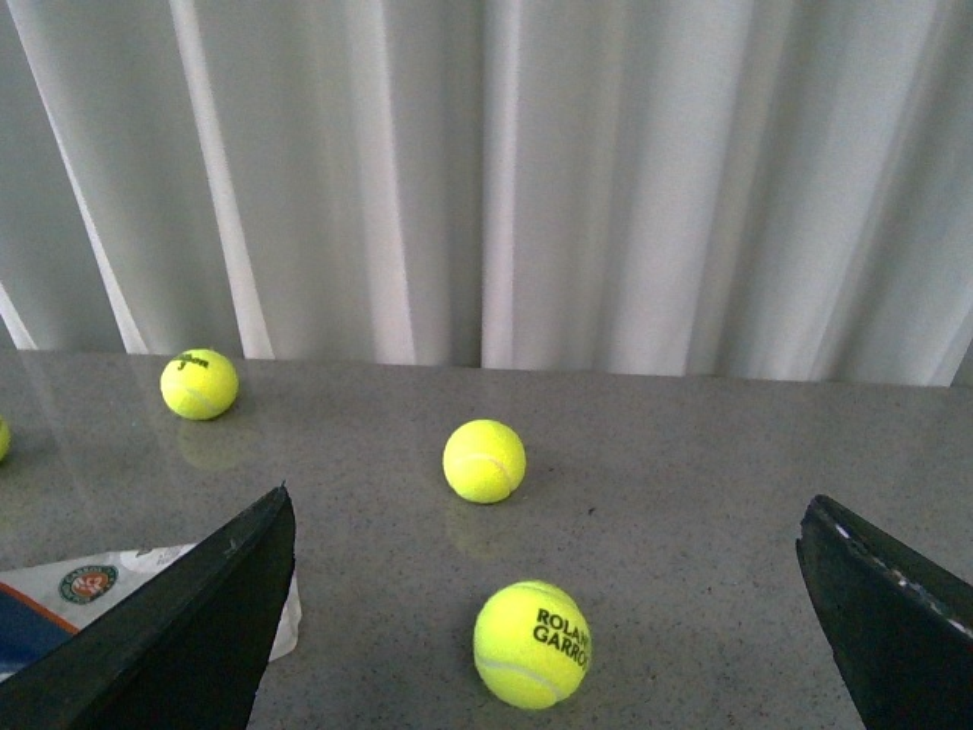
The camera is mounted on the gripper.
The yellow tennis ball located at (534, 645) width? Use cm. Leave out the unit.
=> 6.6
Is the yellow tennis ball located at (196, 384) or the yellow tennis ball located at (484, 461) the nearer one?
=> yellow tennis ball located at (484, 461)
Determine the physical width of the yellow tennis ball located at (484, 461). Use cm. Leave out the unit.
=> 6.6
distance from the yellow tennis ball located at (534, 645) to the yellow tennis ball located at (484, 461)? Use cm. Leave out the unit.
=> 16.8
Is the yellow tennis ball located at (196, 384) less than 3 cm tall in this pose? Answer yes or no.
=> No
